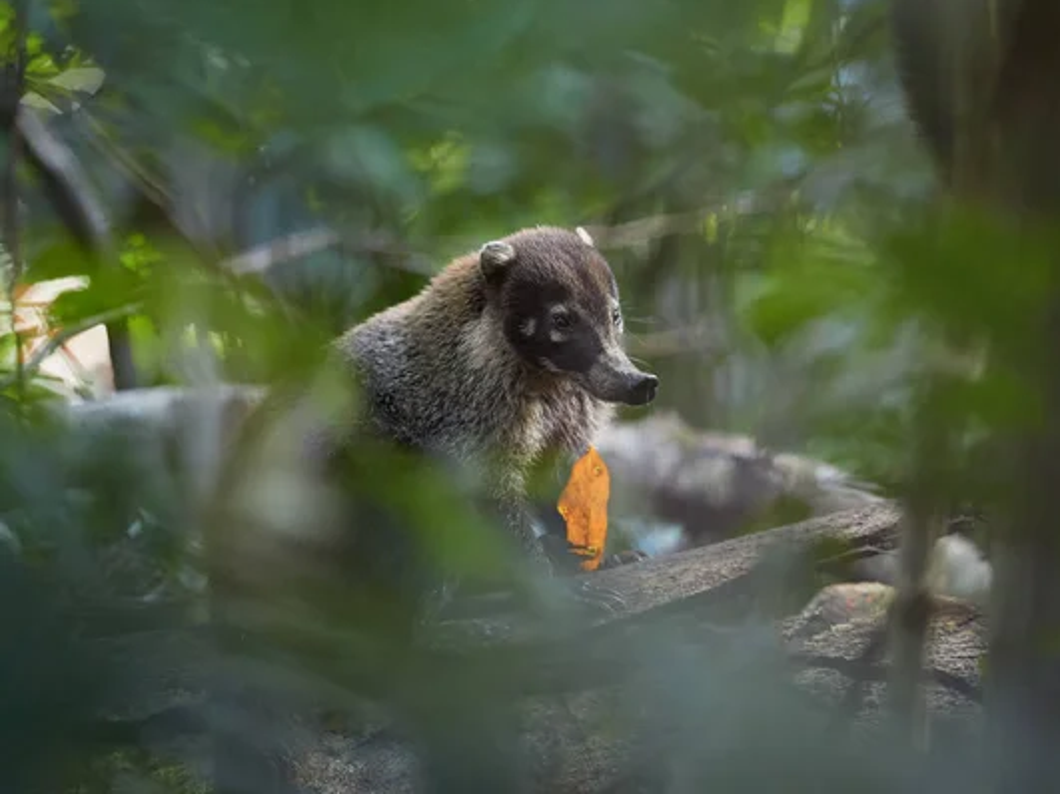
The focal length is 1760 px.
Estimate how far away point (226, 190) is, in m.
0.606
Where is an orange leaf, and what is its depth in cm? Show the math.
Location: (585, 507)
Edges: (585, 569), (591, 447)
Apparent size = √((591 - 585)² + (569 - 447)²) = 122 px
Real size ≈ 6.7 cm
Depth = focal length × real size / apparent size = 1760 × 6.7 / 122 = 96.7 cm
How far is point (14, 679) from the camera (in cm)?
52.9
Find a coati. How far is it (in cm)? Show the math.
Location: (502, 364)
Edges: (370, 435), (617, 292)
Apparent size = √((617 - 370)² + (435 - 292)²) = 285 px
Real size ≈ 19.6 cm
Depth = focal length × real size / apparent size = 1760 × 19.6 / 285 = 121.0 cm
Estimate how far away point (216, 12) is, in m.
0.532
